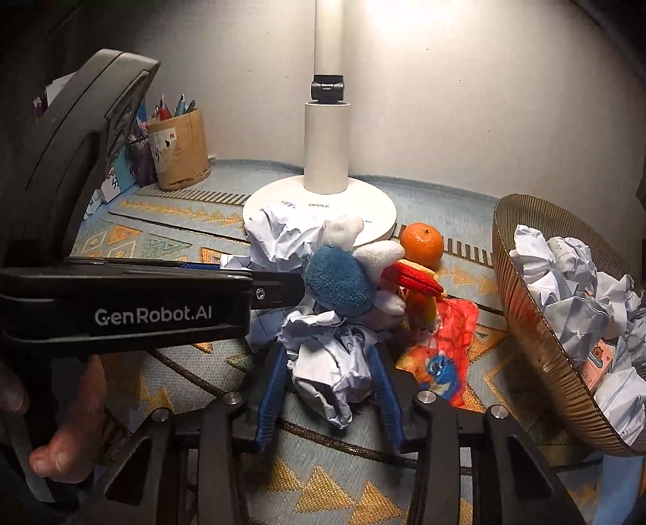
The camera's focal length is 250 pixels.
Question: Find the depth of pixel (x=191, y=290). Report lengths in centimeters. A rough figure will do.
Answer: about 6 centimeters

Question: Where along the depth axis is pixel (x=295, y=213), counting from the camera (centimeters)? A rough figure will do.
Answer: about 15 centimeters

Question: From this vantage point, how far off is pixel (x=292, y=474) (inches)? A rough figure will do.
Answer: about 4 inches

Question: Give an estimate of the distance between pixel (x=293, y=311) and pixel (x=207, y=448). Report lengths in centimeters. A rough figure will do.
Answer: about 8 centimeters

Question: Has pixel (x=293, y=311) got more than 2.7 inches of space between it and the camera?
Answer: yep

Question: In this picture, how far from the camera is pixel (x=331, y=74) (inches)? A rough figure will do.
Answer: about 7 inches

